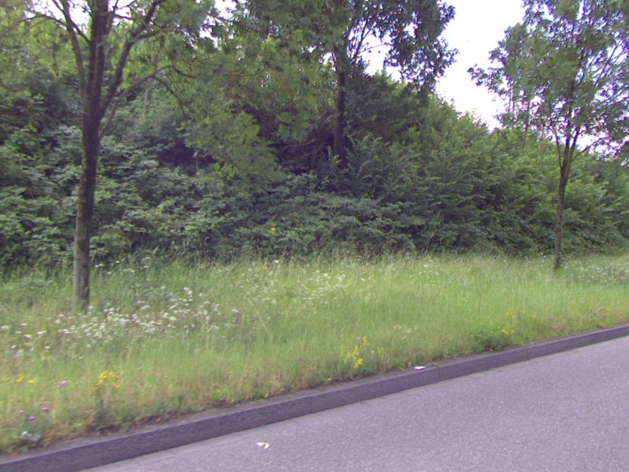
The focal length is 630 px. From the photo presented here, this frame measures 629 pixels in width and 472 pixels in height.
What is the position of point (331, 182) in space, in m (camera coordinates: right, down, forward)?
(0.46, -1.55, 19.14)

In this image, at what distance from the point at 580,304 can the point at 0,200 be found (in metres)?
10.4

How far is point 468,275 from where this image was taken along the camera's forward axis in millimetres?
14668

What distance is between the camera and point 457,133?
21.7 metres

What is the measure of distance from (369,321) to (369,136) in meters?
11.7

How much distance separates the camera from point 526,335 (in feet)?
29.0

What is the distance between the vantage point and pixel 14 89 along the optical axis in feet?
49.6

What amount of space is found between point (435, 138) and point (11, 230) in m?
16.0

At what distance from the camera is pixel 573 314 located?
1053cm

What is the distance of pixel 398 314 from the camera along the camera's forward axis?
9.40 metres

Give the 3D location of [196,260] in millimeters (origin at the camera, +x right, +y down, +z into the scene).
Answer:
(-2024, 400, 10649)

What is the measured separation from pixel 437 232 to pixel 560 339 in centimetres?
1038

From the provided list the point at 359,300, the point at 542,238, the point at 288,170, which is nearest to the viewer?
the point at 359,300

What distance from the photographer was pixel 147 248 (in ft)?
39.9

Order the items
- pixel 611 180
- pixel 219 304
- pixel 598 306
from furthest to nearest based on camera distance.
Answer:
pixel 611 180, pixel 598 306, pixel 219 304

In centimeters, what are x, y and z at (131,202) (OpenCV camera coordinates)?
(-365, -65, 1228)

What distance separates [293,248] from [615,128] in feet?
28.3

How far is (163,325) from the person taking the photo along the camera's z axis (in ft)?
27.0

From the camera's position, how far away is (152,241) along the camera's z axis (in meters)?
13.4

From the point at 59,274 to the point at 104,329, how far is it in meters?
2.70

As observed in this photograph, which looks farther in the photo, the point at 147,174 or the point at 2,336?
the point at 147,174

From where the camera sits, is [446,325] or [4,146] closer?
[446,325]

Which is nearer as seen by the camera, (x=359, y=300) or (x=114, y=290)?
(x=114, y=290)
